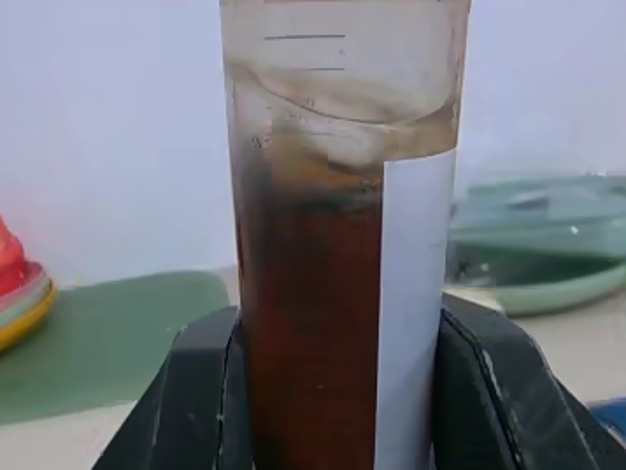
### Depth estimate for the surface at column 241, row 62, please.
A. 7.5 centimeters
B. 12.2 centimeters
A. 7.5 centimeters

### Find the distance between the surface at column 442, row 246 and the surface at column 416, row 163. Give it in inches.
0.5 inches

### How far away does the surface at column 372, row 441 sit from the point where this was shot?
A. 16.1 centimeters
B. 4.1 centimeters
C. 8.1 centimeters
C. 8.1 centimeters

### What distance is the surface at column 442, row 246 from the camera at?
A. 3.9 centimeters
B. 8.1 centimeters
B. 8.1 centimeters

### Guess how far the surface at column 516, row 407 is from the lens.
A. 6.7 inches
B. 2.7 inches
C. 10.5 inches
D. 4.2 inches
B. 2.7 inches

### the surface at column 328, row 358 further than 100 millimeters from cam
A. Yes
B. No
B. No

